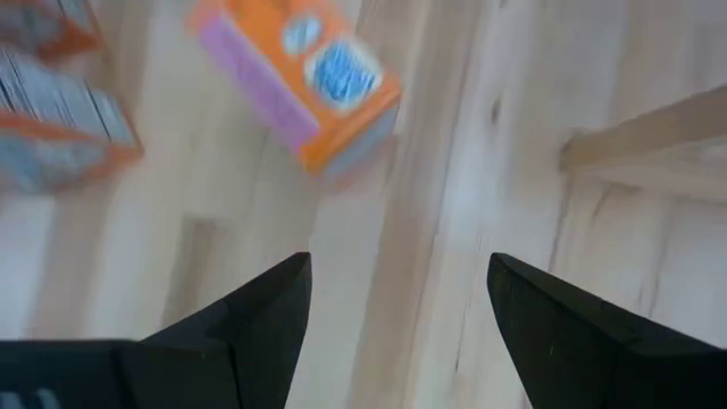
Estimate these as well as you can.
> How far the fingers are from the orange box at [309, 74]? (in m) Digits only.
0.063
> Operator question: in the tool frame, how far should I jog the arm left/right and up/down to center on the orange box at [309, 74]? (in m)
left by 0.027; up by 0.054
